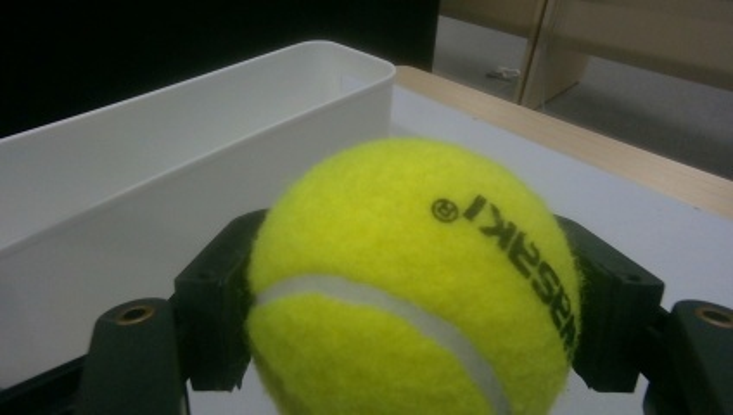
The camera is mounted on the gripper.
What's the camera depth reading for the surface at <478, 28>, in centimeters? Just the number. 255.5
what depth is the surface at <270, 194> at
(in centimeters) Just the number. 22.7
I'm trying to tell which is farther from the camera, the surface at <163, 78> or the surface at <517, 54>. surface at <517, 54>
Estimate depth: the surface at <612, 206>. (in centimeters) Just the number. 29.3
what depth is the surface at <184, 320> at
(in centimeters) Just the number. 5.9
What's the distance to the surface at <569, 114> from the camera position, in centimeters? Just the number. 170.0
